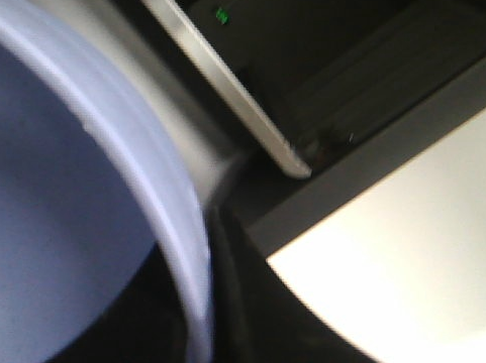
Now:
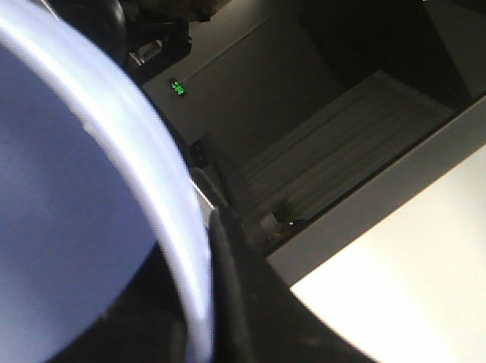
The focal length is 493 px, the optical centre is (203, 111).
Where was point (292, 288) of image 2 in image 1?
[349, 201]
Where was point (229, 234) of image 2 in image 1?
on the gripper
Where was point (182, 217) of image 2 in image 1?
on the gripper
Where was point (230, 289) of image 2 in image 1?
on the gripper
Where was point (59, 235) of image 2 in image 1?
hidden
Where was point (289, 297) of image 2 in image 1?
on the gripper
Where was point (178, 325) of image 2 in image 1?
on the gripper
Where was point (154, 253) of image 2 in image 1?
on the gripper
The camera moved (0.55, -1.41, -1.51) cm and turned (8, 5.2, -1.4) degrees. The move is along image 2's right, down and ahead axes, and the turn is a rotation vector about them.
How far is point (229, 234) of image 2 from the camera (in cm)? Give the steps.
Match in image 1: it moves with the camera, so can't triangulate
Depth by eye ≈ 9.8 cm
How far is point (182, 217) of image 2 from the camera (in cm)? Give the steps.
Match in image 1: it moves with the camera, so can't triangulate
Depth by eye ≈ 8.7 cm
